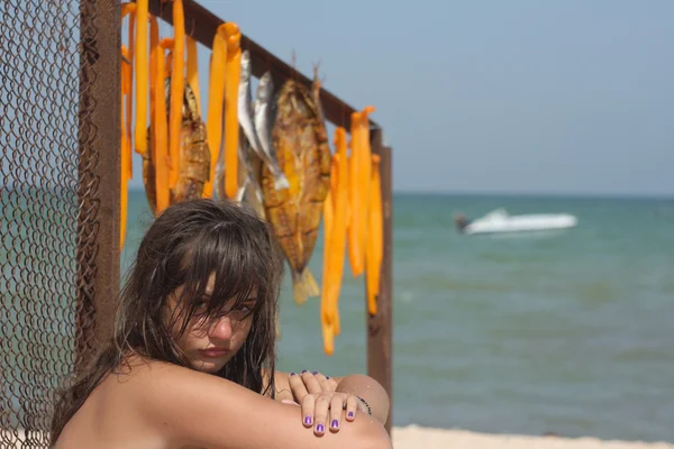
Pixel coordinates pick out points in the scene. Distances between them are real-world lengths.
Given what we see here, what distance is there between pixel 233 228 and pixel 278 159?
2109 mm

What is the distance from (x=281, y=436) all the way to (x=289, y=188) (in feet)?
7.41

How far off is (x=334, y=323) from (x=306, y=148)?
0.83m

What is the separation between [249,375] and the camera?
2291 millimetres

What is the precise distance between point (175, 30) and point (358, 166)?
57.9 inches

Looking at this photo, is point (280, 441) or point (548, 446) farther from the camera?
point (548, 446)

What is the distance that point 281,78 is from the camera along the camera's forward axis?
4.26 meters

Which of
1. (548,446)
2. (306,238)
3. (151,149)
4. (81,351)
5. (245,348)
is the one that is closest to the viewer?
(245,348)

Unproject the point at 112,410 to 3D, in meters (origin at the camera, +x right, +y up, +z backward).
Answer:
(-0.45, -0.37, -1.95)

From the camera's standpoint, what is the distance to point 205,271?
1.99 m

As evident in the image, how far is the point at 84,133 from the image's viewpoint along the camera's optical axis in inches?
113

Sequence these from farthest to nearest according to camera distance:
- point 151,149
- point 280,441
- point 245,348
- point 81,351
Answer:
point 151,149
point 81,351
point 245,348
point 280,441

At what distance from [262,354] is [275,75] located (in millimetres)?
2177

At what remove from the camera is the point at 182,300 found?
6.58ft

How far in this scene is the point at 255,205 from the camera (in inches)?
157

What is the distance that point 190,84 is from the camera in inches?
142

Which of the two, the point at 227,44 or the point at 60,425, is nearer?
the point at 60,425

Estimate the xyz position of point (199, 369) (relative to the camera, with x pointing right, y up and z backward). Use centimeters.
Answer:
(-30, -31, -208)

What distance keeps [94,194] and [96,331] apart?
404 mm

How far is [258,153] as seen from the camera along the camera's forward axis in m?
3.96

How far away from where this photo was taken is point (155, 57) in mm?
3408

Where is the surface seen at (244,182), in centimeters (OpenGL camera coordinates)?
(-38, 17, -395)
